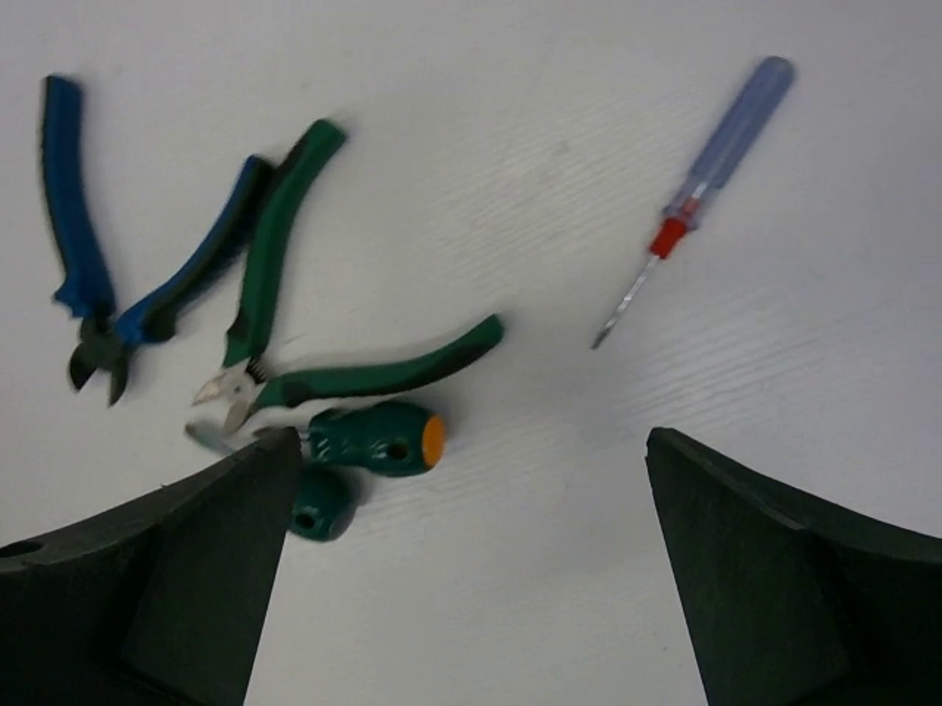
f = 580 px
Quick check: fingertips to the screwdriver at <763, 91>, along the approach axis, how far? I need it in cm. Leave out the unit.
13.9
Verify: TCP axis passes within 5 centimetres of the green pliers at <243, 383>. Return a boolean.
false
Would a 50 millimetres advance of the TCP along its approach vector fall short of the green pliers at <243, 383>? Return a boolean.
true
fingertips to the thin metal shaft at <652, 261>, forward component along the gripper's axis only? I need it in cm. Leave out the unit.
10.7
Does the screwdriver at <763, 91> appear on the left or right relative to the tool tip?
right
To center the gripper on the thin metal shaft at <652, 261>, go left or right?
right
